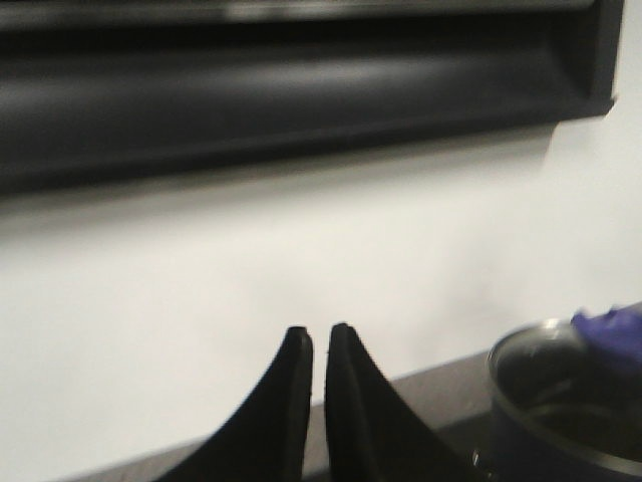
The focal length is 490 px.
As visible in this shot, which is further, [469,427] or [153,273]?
[469,427]

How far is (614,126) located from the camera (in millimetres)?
634

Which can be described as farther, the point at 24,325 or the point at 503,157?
the point at 503,157

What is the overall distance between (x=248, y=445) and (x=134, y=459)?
0.517m

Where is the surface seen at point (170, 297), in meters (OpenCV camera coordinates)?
(-0.145, 0.073, 0.476)

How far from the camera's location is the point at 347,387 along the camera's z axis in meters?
0.084

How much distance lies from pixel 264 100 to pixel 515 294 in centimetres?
42.2

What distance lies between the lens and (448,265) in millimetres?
594

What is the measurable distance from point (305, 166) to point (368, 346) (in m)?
0.232

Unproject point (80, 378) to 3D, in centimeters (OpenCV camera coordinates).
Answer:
(-22.4, 14.6, 46.4)

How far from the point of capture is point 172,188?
0.453 meters

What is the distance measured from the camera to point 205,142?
0.393 metres

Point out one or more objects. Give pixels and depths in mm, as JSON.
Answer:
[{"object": "pot", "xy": [562, 401], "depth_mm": 368}, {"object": "dark hood", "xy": [301, 90], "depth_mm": 434}]

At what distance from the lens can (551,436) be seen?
12.15 inches

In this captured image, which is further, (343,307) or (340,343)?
(343,307)

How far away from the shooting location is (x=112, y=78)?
38.2 cm

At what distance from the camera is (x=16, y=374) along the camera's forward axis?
0.441 m

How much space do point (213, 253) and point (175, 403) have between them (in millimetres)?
161
